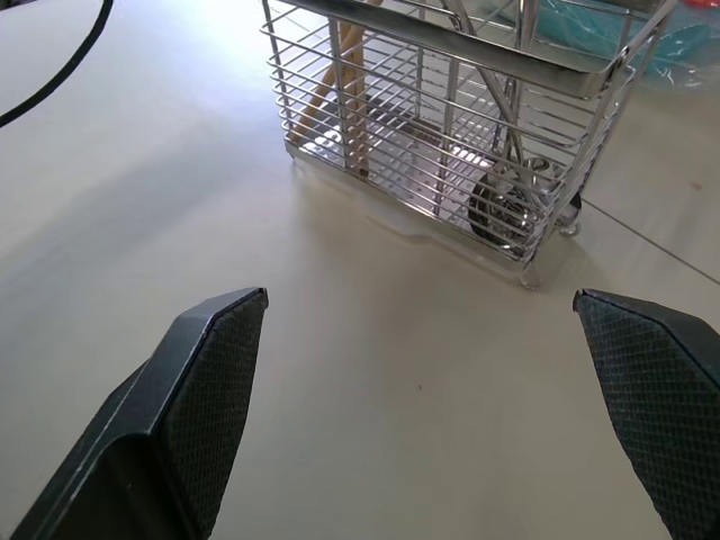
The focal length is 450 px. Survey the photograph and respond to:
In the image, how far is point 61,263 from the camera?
0.306 metres

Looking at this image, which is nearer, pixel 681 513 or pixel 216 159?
pixel 681 513

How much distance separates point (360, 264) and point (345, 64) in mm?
122

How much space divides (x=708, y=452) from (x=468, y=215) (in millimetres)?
236

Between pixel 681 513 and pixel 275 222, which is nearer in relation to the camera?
pixel 681 513

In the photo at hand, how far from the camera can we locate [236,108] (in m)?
0.414

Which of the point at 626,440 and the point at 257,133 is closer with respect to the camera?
the point at 626,440

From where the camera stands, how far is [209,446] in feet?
0.225

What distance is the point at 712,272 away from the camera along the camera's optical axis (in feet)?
0.902

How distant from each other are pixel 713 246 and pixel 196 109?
428 mm

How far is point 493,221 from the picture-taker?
269 mm

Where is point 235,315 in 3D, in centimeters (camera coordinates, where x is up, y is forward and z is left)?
(-0.9, 8.2, 2.2)

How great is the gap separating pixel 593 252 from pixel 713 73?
0.799ft

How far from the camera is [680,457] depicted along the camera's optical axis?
0.067 m

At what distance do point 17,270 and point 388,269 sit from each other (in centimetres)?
25.7

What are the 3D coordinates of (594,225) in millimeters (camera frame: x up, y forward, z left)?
(30, 302, -165)

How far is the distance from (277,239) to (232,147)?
0.117 meters

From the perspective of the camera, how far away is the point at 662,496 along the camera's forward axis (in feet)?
0.232

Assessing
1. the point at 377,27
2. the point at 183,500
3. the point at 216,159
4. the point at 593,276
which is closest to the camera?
the point at 183,500

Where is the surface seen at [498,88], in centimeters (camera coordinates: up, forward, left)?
(7.9, 19.3, -6.3)

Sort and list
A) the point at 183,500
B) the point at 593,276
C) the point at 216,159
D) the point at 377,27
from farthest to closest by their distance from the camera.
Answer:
the point at 216,159 → the point at 593,276 → the point at 377,27 → the point at 183,500

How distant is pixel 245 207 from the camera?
1.096 ft

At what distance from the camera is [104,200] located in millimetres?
344
